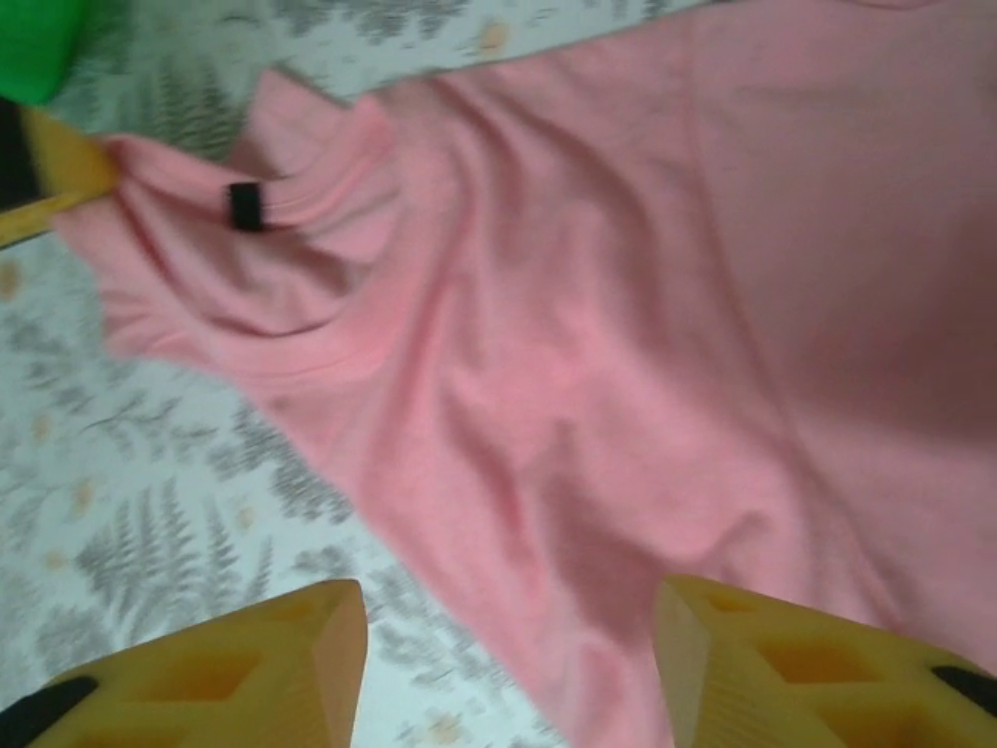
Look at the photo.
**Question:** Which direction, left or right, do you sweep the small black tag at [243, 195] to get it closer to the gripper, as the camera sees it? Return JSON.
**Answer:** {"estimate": "right"}

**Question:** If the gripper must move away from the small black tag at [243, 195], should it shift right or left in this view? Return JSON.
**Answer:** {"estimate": "right"}

